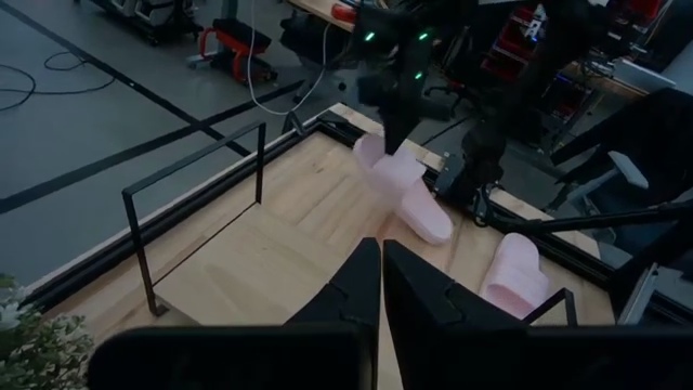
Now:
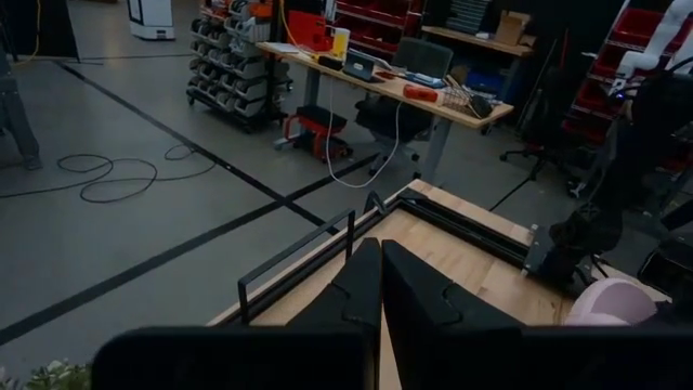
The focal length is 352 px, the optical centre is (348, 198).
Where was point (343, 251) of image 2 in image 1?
[257, 172]
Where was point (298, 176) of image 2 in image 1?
[216, 99]
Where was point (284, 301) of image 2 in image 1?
[189, 221]
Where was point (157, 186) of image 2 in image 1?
[36, 101]
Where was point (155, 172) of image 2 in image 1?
[33, 84]
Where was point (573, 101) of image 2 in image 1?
[495, 41]
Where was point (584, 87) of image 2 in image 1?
[505, 28]
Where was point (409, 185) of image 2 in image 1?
[331, 108]
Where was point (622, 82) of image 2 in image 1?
[537, 24]
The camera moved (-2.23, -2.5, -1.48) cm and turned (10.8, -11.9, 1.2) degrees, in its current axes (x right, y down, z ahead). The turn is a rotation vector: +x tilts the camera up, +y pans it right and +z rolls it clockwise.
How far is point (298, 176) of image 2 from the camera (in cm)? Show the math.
Match in image 1: (216, 99)
Lens distortion: small
Without the rotation = (216, 99) rotated by (-10.8, 11.9, -1.2) degrees = (296, 173)
Parallax in y = 173 - 176 = -3 px, too small to triangulate
Depth by eye: about 277.8 cm
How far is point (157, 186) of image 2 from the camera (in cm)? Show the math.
Match in image 1: (36, 101)
Lens distortion: small
Without the rotation = (36, 101) rotated by (-10.8, 11.9, -1.2) degrees = (153, 183)
Parallax in x = 153 - 157 = -4 px, too small to triangulate
Depth by eye: about 231.7 cm
